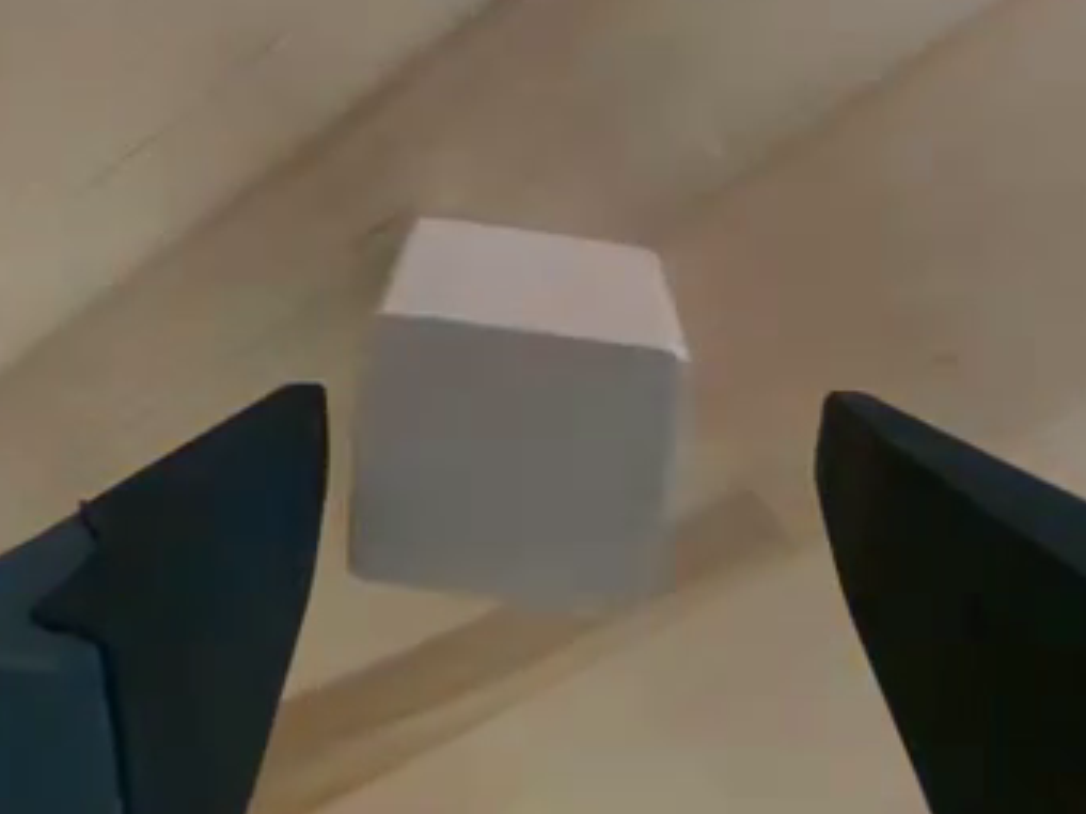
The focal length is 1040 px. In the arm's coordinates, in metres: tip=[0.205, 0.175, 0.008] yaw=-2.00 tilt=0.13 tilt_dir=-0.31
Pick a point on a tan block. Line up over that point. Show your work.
Tan block: at (510, 408)
Spot straight below the gripper: (576, 437)
Error right in the image ≈ -0.007 m
Error up in the image ≈ 0.008 m
Image right, in the arm's axes = (cos(yaw), sin(yaw)) = (cos(-2.00), sin(-2.00)) = (-0.416, -0.909)
Image up, in the arm's axes = (-sin(yaw), cos(yaw)) = (0.909, -0.416)
Move = error right × image right + error up × image up = -0.007 × (-0.416, -0.909) + 0.008 × (0.909, -0.416) = (0.010, 0.003) m
Goal = tip + move = (0.205, 0.175) + (0.010, 0.003) = (0.215, 0.178) m
Length of the move = √(0.010² + 0.003²) = 0.010 m
Lined up before the move (within 0.02 m)? 0.010 < 0.02, so yes
